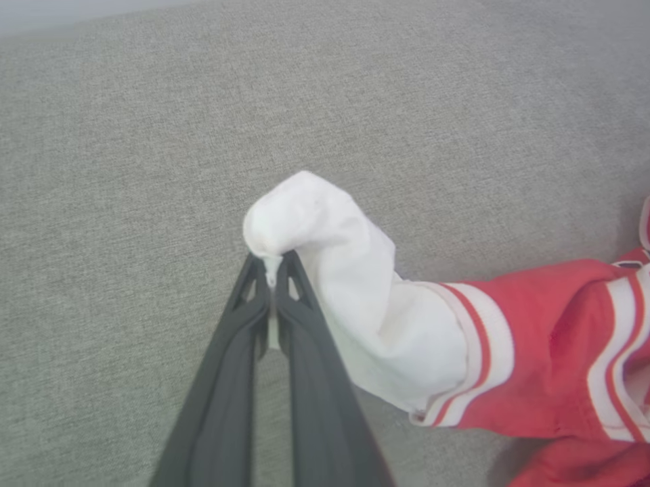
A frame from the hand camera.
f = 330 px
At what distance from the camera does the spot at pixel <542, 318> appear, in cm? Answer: about 13.7cm
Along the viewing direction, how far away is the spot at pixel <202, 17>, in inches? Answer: about 10.1in
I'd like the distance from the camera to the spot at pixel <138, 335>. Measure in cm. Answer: about 15.1cm
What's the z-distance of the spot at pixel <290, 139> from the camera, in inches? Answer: about 8.3in
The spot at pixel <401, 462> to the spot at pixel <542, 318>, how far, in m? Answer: about 0.089m
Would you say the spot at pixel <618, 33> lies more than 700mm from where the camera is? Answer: no
